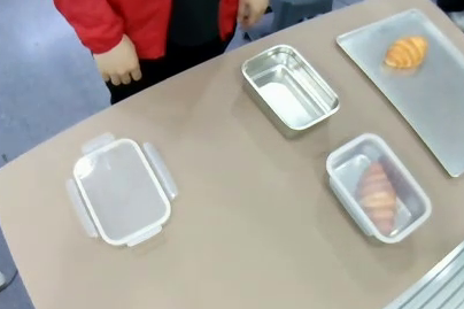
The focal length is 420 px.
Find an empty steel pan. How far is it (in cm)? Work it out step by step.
Pixel: (290, 85)
Edge pixels: (259, 54), (318, 122)
Apparent size = √((318 - 259)² + (122 - 54)²) = 90 px
Actual size ≈ 18.1 cm
Distance from the camera = focal length × actual size / apparent size = 420 × 18.1 / 90 = 84.5 cm
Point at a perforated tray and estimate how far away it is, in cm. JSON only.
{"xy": [459, 121], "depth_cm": 84.3}
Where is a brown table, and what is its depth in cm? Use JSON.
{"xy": [217, 276], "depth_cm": 68.4}
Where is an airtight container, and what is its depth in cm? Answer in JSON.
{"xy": [378, 185], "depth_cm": 72.7}
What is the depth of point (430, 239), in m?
0.74
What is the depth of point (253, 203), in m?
0.73
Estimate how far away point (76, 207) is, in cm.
69.9
